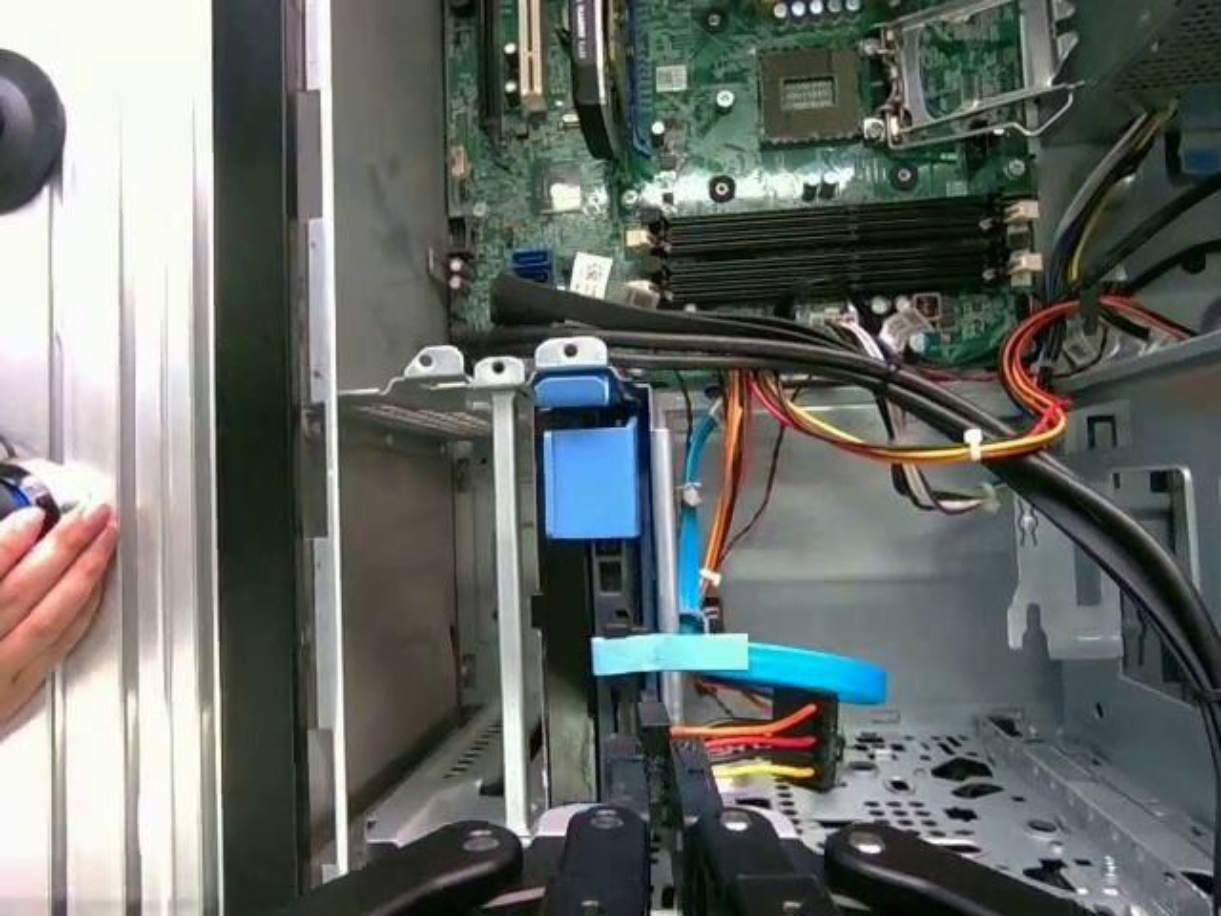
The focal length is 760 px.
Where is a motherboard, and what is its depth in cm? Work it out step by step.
Position in the image: (659, 153)
Edges: (447, 169), (1035, 184)
Size in the image = sqrt((1035 - 447)**2 + (184 - 169)**2) = 588 px
Physical size ~ 24.7 cm
Distance from the camera = focal length * physical size / size in the image = 760 * 24.7 / 588 = 31.9 cm
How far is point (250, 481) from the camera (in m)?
0.17
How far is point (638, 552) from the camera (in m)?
0.19
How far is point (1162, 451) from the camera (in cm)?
22.8
